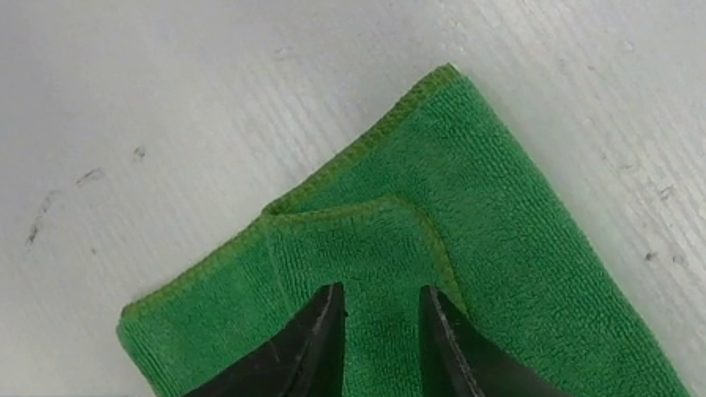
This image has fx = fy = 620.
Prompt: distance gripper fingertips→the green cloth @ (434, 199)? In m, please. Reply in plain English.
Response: Estimated at 0.041 m.

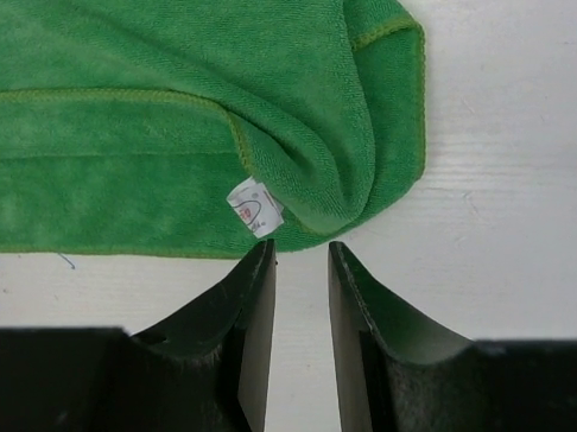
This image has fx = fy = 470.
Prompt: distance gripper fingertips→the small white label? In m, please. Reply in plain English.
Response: Estimated at 0.071 m.

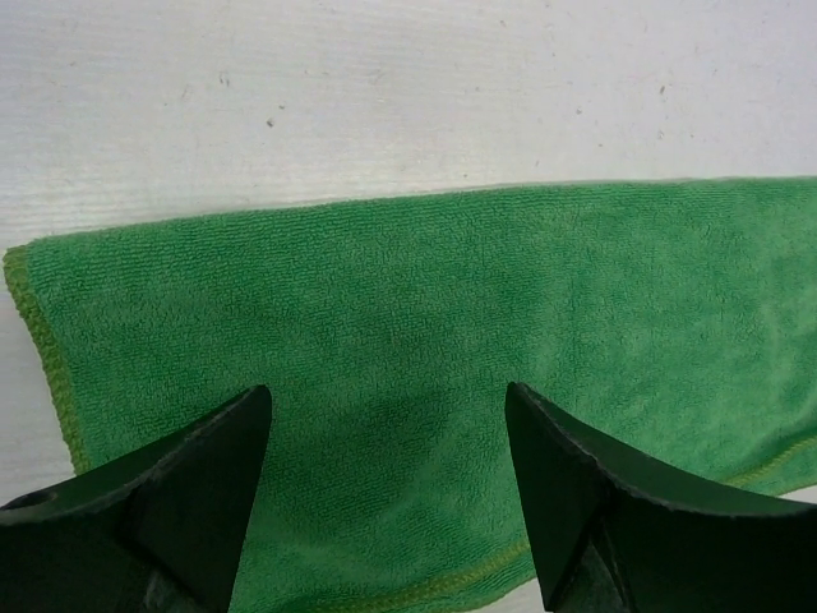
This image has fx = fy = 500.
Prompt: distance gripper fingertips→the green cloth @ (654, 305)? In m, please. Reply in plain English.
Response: Estimated at 0.122 m.

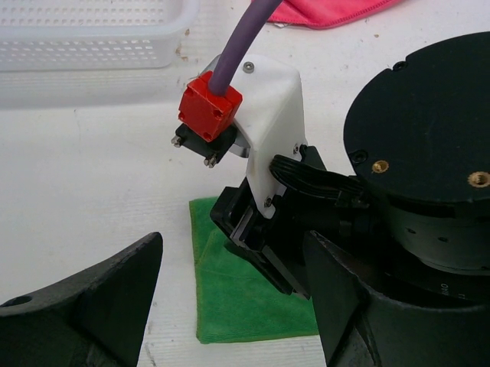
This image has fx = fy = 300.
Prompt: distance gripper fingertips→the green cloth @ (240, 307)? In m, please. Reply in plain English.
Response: Estimated at 0.188 m.

